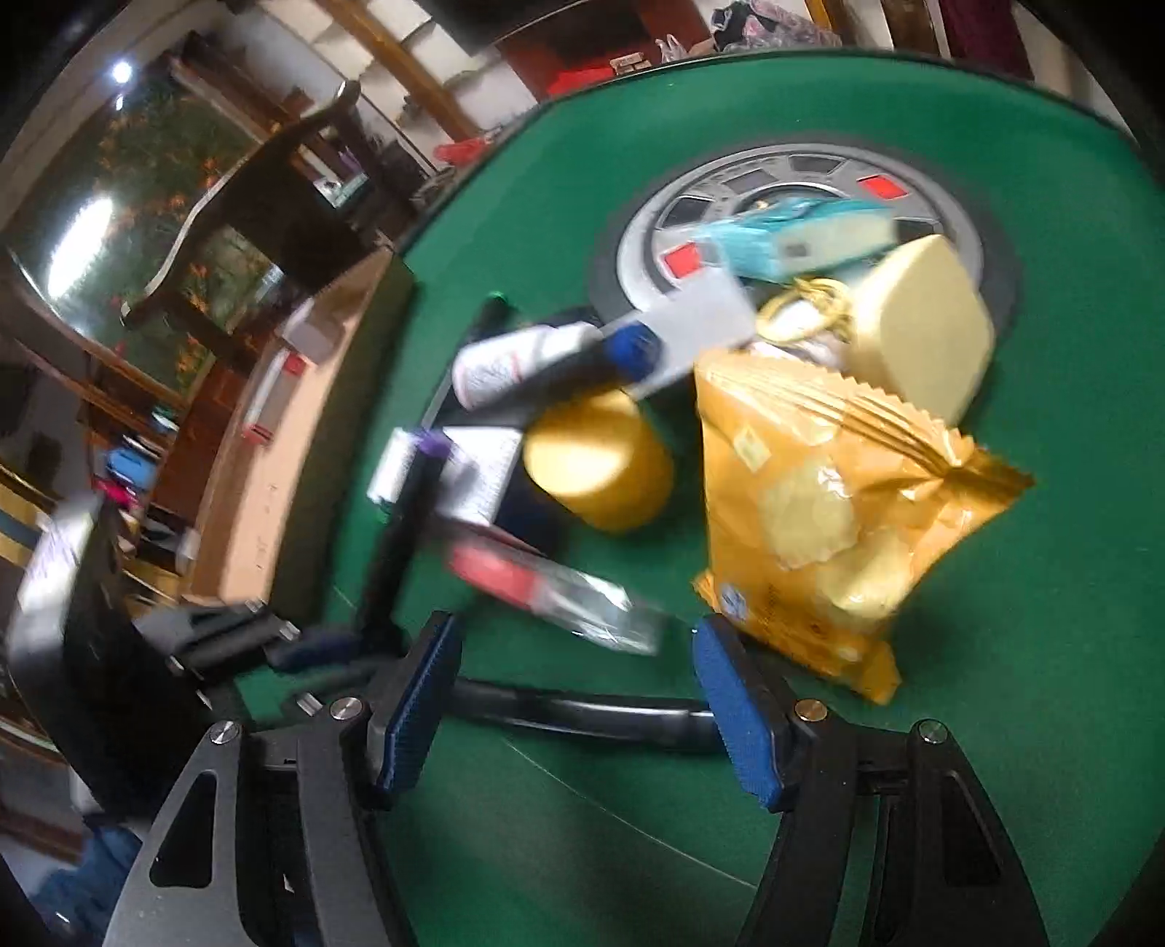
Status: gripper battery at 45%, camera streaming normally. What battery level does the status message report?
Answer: The gripper battery is at 45%.
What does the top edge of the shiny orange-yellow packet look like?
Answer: It has a crimped, zigzag-cut edge.
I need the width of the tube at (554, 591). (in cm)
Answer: 1.7
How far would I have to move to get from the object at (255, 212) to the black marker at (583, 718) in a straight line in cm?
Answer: 62.6
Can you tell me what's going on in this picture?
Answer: A gripper with blue-padded fingers is reaching over a green table scattered with markers, packets and other small items, with a cluttered room behind.
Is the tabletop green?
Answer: Yes, it is.
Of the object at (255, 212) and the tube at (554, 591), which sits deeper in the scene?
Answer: object at (255, 212)
